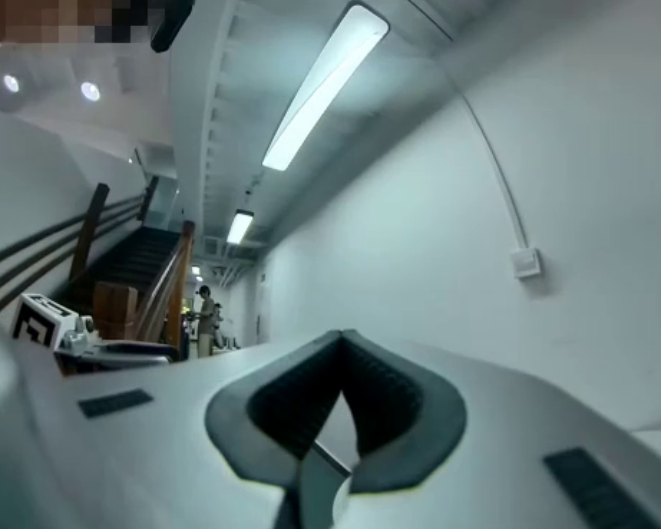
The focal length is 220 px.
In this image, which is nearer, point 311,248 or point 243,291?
point 311,248

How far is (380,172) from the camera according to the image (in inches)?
50.85

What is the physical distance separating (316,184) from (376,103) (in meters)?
1.126

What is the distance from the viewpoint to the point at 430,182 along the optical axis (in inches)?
37.17

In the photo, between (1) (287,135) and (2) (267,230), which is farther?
(2) (267,230)

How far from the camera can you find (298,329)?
2247mm

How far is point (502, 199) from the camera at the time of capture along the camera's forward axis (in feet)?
2.109

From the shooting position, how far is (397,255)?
44.38 inches

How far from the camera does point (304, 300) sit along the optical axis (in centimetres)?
216.9

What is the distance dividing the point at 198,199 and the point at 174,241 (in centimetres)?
250.6

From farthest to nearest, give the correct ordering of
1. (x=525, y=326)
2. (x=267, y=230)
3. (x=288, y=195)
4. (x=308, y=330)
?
(x=267, y=230) > (x=288, y=195) > (x=308, y=330) > (x=525, y=326)

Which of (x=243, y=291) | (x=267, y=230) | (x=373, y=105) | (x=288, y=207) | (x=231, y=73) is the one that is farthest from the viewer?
(x=243, y=291)

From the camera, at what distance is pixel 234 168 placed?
2026mm

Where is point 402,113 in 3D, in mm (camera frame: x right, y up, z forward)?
(456, 946, 1117)

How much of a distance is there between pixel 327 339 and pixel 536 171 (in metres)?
0.885

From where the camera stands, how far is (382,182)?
1276 mm

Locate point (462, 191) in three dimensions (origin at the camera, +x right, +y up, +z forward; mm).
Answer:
(567, 297, 794)

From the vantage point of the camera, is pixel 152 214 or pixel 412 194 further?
pixel 152 214

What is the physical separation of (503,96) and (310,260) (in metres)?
1.940

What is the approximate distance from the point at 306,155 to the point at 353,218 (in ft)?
2.810

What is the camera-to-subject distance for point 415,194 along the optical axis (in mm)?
1033

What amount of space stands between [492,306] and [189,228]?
3.484 m

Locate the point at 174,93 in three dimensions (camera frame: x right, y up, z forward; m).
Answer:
(-0.984, 0.978, 0.901)
